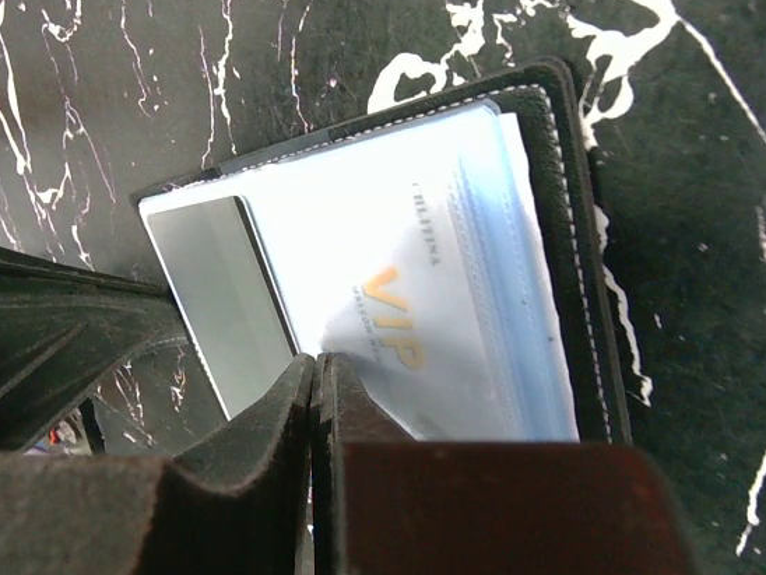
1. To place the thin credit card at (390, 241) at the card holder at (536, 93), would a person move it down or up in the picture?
Up
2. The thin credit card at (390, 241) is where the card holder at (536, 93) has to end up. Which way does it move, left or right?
Left
